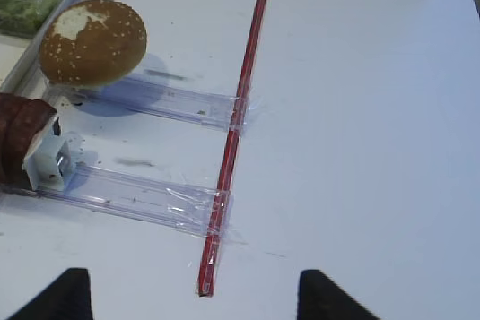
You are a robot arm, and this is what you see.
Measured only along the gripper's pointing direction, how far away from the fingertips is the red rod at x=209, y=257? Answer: About 17.2 cm.
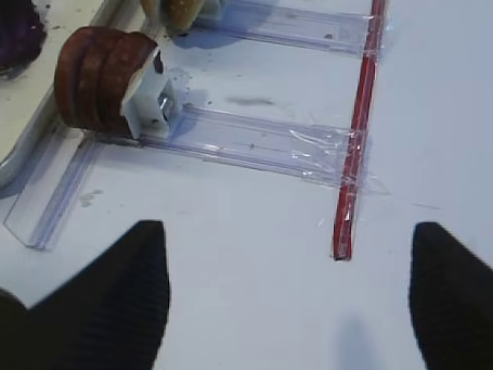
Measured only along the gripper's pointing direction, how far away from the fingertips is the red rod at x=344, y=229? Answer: About 16.1 cm.
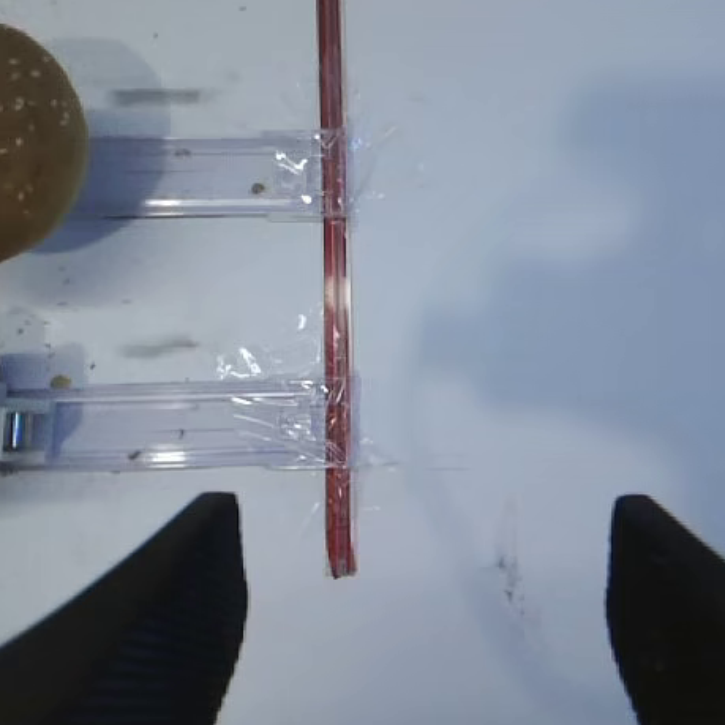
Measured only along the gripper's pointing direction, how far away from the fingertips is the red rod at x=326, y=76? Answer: About 26.4 cm.
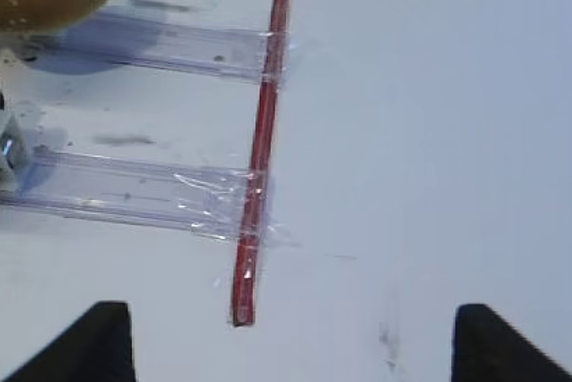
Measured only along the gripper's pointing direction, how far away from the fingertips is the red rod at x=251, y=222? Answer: About 21.5 cm.
